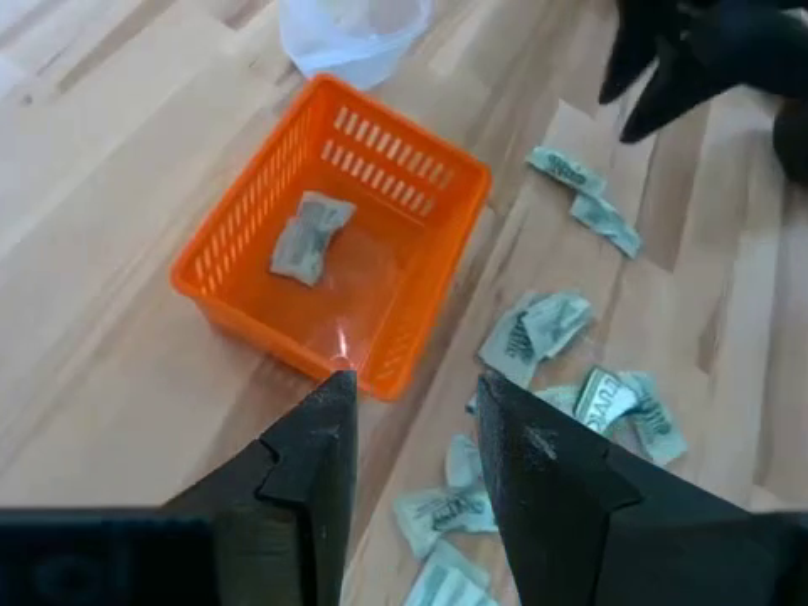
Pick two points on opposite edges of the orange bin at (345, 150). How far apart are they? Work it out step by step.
Physical span ≈ 11.2 cm
Edges: (237, 179), (444, 296)
Span in pixels = √((444 - 237)² + (296 - 179)²) = 238 px
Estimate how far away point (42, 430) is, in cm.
24.1
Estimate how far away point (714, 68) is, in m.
0.302
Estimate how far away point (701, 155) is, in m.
0.462
